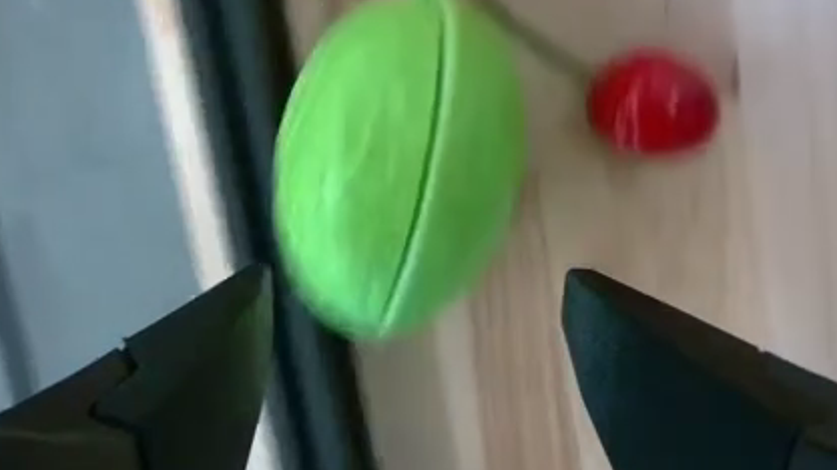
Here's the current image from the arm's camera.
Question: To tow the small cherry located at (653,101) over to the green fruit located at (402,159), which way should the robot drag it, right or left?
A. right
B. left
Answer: B.

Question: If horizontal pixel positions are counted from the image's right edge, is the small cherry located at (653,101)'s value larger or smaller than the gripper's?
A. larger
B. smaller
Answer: B.

